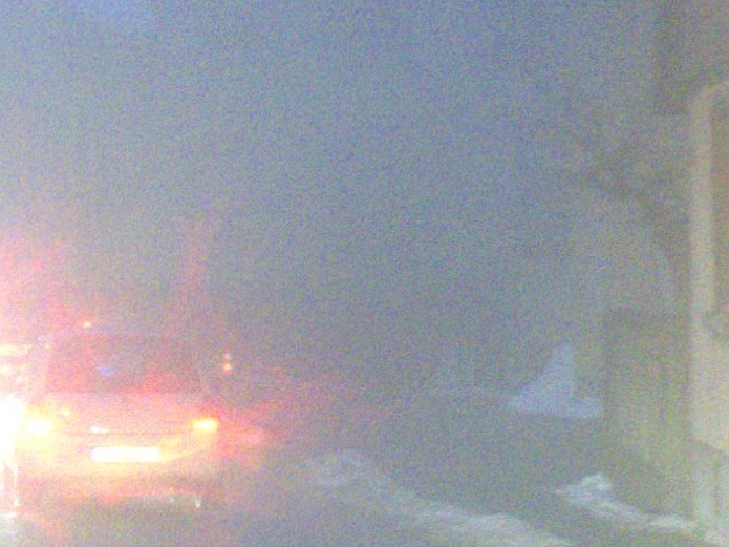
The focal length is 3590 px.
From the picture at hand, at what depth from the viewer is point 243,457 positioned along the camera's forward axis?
26953 mm

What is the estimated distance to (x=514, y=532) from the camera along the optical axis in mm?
24472

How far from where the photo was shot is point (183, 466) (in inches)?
1057

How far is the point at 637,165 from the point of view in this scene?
25.6 m

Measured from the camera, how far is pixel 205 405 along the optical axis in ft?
88.4

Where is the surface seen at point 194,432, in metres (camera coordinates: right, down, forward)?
(-1.26, 1.17, 26.83)

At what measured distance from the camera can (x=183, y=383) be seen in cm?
2688

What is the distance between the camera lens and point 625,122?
25.7 metres

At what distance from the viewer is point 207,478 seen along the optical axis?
26857 millimetres

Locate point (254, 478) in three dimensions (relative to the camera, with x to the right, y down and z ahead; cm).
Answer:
(-82, 151, 2687)

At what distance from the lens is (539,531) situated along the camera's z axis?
2329 centimetres
